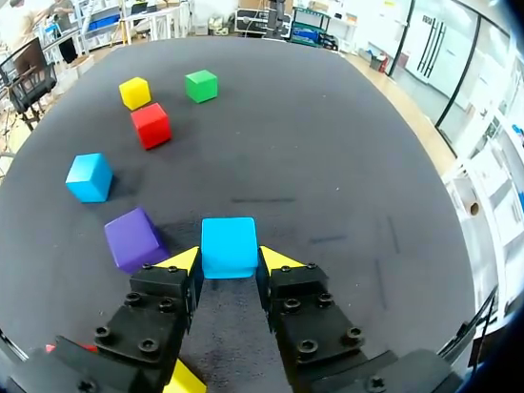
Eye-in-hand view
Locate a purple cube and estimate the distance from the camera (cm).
column 136, row 238, 10.3 cm

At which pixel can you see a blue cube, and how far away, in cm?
column 229, row 247, 10.1 cm

